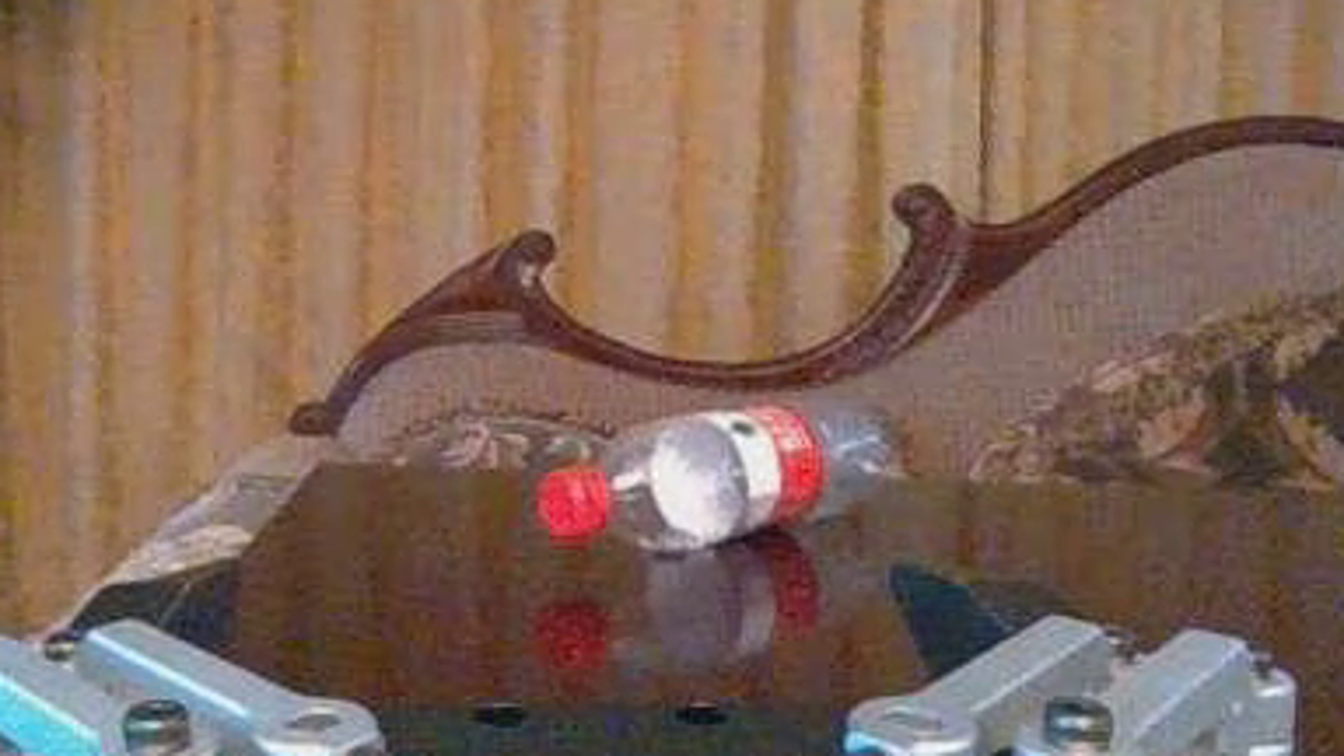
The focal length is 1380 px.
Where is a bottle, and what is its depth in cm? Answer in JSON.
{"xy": [698, 477], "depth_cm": 66.7}
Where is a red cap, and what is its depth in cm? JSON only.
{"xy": [575, 495], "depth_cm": 61.9}
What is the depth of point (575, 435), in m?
1.76
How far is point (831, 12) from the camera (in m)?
2.44
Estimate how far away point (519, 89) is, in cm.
249.6
